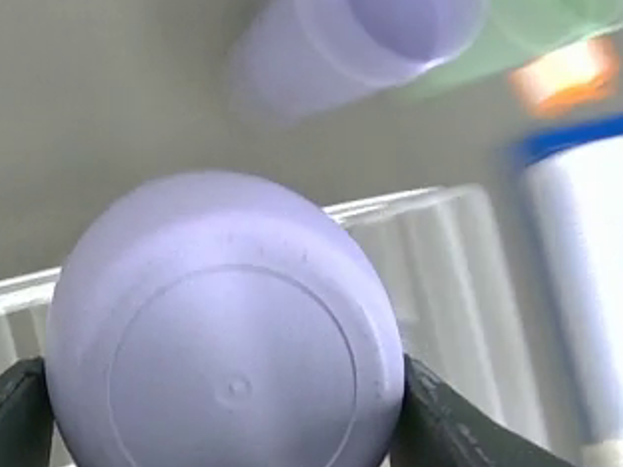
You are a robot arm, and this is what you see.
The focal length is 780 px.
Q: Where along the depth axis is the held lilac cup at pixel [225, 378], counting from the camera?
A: 12.0 centimeters, roughly.
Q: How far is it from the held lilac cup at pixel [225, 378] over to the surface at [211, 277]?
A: Straight line: 1.6 centimeters.
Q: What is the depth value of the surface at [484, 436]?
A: Maybe 10.4 centimeters.
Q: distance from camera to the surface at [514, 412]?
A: 55.0 centimeters, roughly.
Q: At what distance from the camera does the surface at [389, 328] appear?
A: The camera is 12.8 centimeters from the surface at [389, 328].
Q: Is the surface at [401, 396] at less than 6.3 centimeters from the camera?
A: Nope
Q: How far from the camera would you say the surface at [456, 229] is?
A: 55.3 centimeters from the camera.
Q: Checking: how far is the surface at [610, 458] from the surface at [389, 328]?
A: ~50.5 centimeters
